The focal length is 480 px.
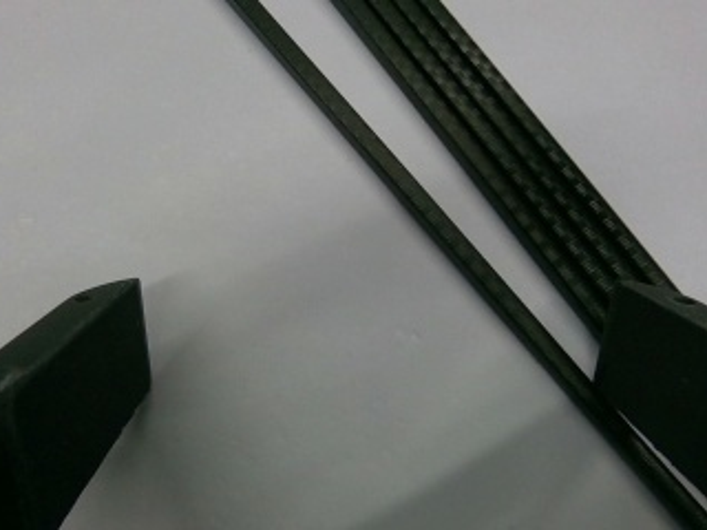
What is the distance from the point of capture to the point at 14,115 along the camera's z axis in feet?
0.390

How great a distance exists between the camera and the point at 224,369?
10.0cm

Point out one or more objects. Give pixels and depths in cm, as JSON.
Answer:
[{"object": "thin stick", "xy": [436, 226], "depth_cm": 11.2}, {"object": "ribbed strip", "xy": [524, 155], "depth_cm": 11.6}]

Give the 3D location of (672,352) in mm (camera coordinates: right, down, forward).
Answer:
(48, 13, 74)

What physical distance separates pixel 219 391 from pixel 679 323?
8.2 cm

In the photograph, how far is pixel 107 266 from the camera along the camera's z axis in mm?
107

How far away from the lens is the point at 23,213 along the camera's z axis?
0.110 metres

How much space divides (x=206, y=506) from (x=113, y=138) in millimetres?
89

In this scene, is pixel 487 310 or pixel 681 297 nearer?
pixel 681 297

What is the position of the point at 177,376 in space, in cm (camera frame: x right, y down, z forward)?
(-3.7, 2.4, 9.9)

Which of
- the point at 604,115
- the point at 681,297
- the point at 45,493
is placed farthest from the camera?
the point at 604,115

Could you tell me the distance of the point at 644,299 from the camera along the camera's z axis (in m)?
0.079

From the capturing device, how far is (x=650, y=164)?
0.397ft

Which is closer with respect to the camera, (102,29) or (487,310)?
(487,310)

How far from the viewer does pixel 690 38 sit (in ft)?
0.445

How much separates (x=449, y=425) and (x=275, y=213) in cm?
6.1

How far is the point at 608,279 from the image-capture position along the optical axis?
10.8 centimetres
